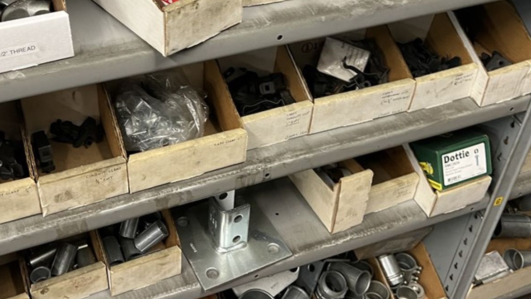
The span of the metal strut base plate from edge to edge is 0.16 m.
